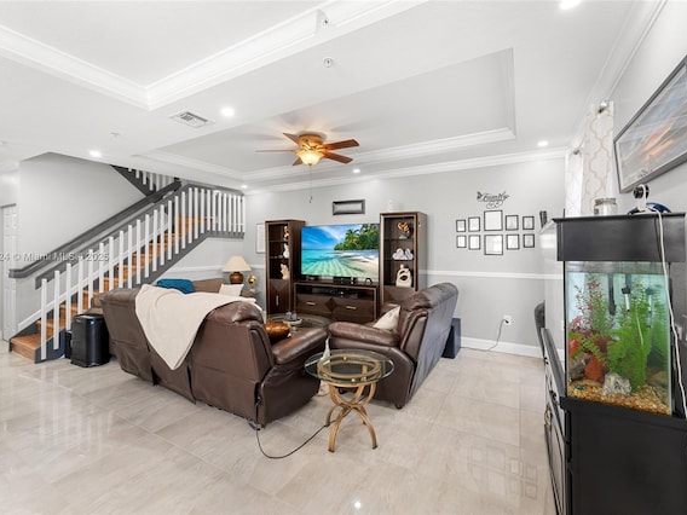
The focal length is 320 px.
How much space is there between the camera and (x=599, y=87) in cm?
241

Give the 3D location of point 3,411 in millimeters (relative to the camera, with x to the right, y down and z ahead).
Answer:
(-2880, 1304, 2685)

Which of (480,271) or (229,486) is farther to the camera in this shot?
(480,271)

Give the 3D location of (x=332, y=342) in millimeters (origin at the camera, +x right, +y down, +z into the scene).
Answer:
(-105, 773, 2900)

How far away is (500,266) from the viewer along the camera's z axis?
4349mm

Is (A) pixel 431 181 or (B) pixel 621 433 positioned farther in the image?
(A) pixel 431 181

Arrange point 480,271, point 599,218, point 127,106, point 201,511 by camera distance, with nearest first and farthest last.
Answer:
point 599,218
point 201,511
point 127,106
point 480,271

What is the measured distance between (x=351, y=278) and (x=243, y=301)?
120 inches

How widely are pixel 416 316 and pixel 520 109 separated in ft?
6.77

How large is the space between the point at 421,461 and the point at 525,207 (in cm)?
343

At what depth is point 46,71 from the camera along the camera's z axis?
2242 mm

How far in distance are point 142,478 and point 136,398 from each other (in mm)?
1243

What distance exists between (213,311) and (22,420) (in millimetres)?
1898

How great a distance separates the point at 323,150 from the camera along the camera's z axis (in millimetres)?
3575

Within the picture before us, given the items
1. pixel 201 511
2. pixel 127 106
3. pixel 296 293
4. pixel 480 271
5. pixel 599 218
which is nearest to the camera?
pixel 599 218

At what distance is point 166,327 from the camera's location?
2518 millimetres

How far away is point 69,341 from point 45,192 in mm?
2360

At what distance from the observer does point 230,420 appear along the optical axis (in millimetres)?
2563

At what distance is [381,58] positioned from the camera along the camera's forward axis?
6.73 feet

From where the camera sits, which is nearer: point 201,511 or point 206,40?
point 201,511

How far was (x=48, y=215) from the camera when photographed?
4.77 metres

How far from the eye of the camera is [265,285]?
6371mm

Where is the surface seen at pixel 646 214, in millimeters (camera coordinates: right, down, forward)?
(1116, -158, 1188)
